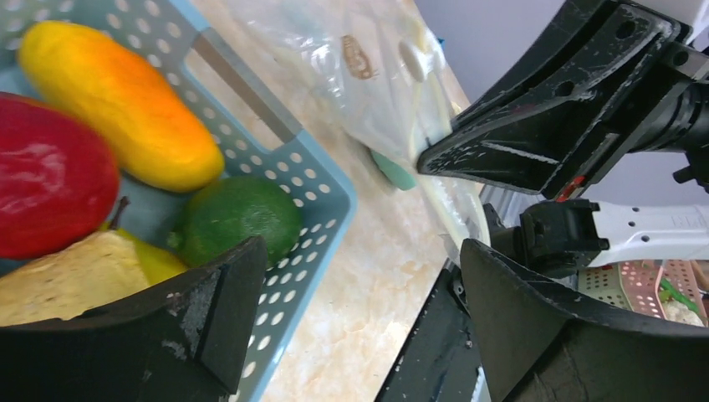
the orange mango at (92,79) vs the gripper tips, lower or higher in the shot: higher
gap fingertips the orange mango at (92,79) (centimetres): 16.7
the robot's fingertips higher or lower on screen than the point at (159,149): lower
